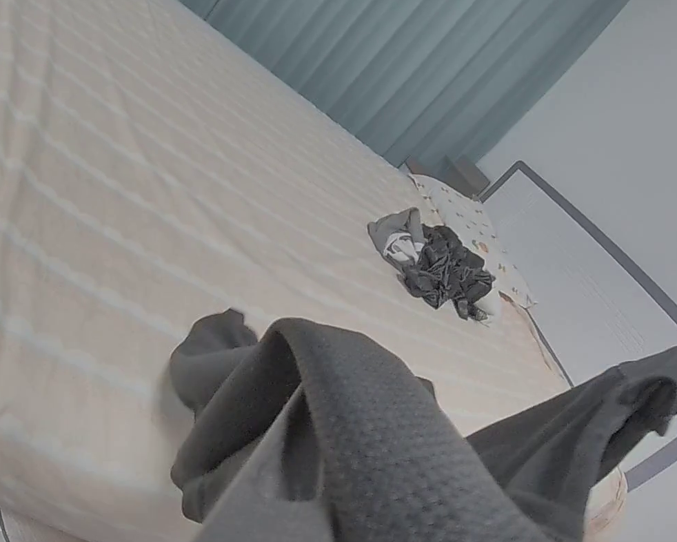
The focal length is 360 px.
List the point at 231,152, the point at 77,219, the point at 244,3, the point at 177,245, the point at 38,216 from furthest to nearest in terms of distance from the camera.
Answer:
the point at 244,3, the point at 231,152, the point at 177,245, the point at 77,219, the point at 38,216

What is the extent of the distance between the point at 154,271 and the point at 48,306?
126 millimetres

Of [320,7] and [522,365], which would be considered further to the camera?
[320,7]

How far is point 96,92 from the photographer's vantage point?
46.3cm

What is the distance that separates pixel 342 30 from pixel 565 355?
5.565 feet

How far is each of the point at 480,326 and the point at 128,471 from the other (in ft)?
3.013

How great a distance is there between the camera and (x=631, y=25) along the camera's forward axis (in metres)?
1.292

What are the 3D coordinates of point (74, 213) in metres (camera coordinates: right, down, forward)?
(-0.290, -0.047, 0.339)

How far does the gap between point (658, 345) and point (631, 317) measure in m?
0.137

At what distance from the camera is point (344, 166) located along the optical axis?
111.9 cm

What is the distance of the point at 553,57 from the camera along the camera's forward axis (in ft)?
5.234

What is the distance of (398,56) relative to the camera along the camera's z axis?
5.132 feet

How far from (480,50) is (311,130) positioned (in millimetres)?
1159

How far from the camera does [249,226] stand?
563 millimetres

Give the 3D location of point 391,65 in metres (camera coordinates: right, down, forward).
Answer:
(0.268, -1.028, 1.592)

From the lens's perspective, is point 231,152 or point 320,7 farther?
point 320,7

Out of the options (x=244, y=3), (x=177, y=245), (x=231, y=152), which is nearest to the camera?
(x=177, y=245)

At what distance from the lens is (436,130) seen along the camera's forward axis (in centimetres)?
186.0

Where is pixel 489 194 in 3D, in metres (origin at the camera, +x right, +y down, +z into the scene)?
(0.810, -0.383, 1.783)

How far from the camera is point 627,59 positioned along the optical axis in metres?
1.294

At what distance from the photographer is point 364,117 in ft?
5.825

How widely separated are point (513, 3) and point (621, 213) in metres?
1.217

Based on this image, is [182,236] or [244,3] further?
[244,3]
